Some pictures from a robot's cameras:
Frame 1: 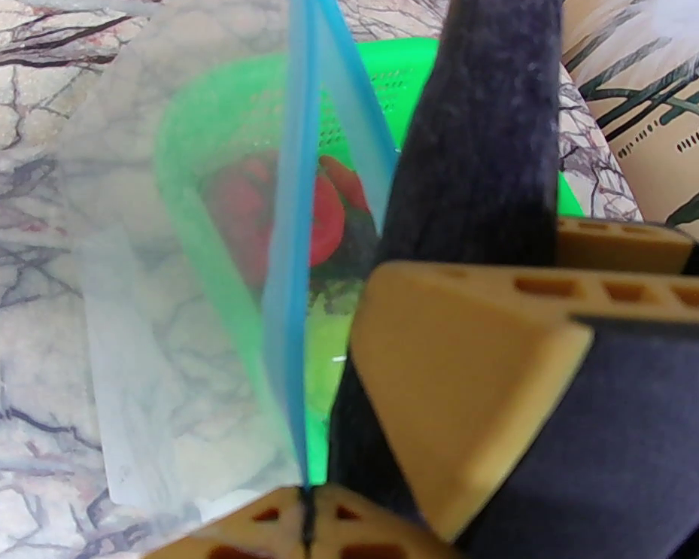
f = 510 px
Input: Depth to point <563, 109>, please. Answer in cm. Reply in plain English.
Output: Around 56.9 centimetres.
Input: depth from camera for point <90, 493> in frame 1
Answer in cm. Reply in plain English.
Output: The camera is 22.8 centimetres from point <90, 493> in frame 1.
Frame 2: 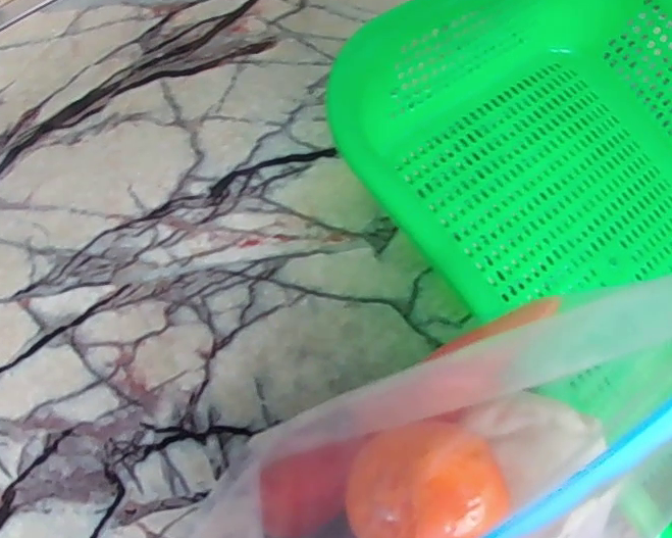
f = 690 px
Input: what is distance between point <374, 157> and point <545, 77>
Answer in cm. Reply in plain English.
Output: Approximately 20.3 centimetres.
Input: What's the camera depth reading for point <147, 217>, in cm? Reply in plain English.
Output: It's about 40.7 centimetres away.
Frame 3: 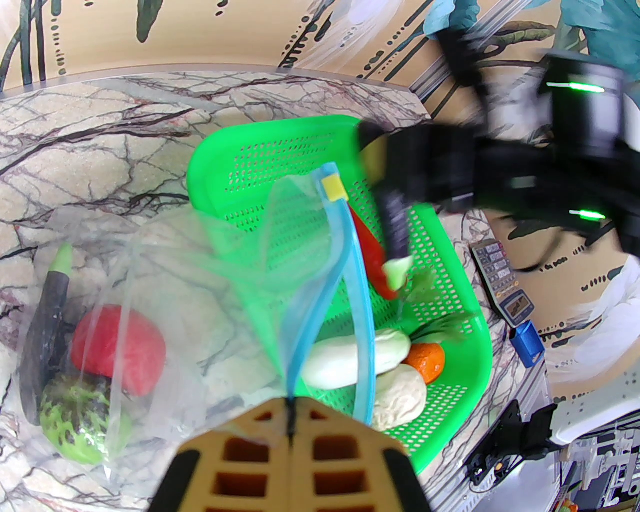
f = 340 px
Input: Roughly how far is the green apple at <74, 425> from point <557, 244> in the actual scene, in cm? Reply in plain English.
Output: Around 84.1 centimetres, point to point.
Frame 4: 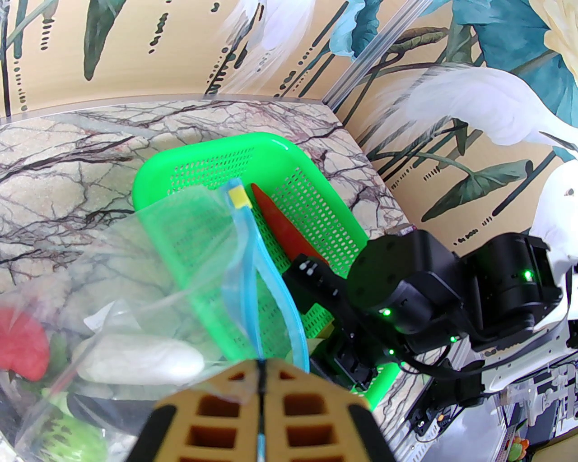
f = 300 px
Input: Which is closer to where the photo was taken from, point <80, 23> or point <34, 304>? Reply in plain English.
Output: Closer: point <34, 304>
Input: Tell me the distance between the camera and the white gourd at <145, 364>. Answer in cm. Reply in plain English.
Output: About 21.2 centimetres.
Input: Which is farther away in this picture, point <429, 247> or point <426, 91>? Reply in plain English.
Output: Point <426, 91>.
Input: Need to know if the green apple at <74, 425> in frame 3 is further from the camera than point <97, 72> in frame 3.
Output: Nope
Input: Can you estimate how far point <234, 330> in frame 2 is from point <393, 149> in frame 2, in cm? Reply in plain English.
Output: It's about 15.0 centimetres.
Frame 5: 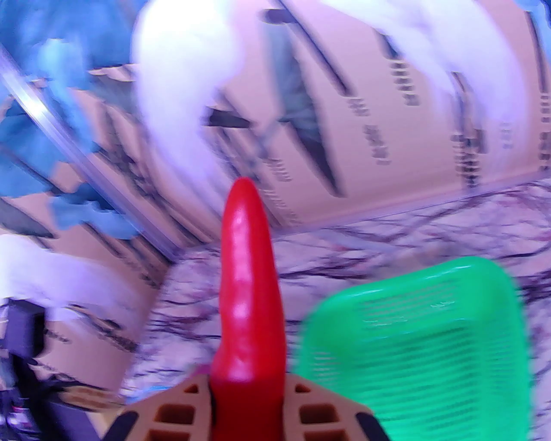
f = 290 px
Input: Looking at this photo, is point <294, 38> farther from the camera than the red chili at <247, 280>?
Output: Yep
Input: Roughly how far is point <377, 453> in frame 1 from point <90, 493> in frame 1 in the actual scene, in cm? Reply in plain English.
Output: Looks like 21.4 centimetres.
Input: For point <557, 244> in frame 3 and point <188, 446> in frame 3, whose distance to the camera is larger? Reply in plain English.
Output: Point <557, 244> in frame 3, I'd say.
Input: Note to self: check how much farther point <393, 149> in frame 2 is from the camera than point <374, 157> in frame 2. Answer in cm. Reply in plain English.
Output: 10.1 centimetres more distance.
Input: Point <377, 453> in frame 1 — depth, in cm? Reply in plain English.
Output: It's 9.5 centimetres away.
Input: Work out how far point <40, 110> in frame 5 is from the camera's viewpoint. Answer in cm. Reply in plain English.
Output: 53.6 centimetres, roughly.
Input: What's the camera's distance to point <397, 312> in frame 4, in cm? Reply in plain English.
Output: The depth is 17.0 centimetres.
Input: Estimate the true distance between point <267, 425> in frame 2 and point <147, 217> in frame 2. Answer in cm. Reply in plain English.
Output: Approximately 14.4 centimetres.
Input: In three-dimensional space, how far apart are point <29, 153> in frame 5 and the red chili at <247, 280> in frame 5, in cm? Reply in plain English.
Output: 72.9 centimetres
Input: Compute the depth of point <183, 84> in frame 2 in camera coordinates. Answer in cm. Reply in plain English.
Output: 43.5 centimetres, roughly.
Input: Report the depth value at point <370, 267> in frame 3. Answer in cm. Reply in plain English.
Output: The camera is 40.1 centimetres from point <370, 267> in frame 3.
